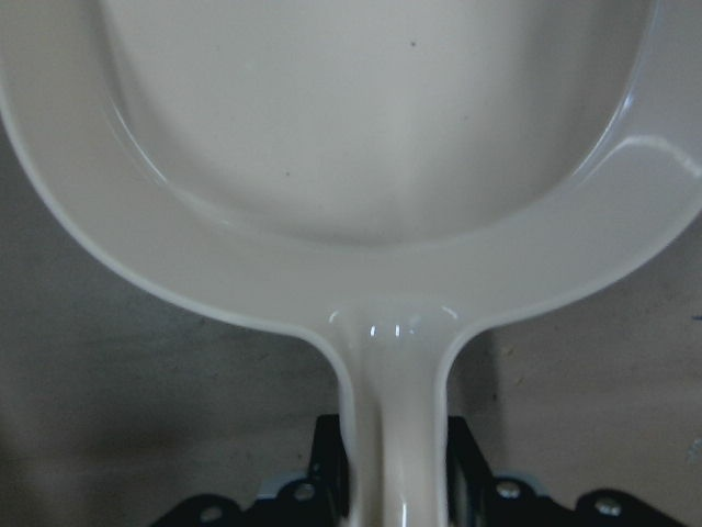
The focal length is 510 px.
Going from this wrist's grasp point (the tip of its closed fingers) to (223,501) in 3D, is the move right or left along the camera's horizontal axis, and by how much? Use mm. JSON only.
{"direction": "left", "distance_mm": 39}

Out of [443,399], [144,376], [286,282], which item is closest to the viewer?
[443,399]

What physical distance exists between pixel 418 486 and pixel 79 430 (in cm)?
15.9

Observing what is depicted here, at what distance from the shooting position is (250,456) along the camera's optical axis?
225mm

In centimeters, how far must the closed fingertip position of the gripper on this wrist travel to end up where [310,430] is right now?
7.2

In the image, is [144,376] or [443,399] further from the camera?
[144,376]

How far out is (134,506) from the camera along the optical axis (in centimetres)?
22.9

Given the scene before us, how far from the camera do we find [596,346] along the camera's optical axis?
21.9 centimetres

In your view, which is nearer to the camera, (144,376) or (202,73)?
(202,73)

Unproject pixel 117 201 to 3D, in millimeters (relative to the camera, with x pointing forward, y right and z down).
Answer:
(167, -77, -20)

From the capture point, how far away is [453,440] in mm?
141

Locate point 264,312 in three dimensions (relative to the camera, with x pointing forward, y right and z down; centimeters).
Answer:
(15.5, -2.7, 1.5)

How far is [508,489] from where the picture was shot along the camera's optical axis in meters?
0.111

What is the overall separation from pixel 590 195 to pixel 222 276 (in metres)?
0.132

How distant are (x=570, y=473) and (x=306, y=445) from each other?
0.394ft

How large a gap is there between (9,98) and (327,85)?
10.0 centimetres

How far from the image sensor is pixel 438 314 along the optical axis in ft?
0.514

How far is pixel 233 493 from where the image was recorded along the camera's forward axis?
0.749 feet

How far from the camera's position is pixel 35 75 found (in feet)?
0.507

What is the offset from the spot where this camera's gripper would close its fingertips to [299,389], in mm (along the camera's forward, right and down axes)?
(59, -35, -4)

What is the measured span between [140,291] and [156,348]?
2.5cm

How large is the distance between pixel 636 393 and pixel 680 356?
0.080ft

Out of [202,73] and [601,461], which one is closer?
[202,73]

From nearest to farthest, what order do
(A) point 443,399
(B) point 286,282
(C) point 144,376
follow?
1. (A) point 443,399
2. (B) point 286,282
3. (C) point 144,376

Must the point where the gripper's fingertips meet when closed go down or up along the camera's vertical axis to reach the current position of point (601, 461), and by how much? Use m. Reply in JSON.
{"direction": "down", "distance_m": 0.032}

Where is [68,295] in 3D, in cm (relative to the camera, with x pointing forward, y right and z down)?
(20.9, -11.7, 1.3)

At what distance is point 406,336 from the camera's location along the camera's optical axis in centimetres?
15.6
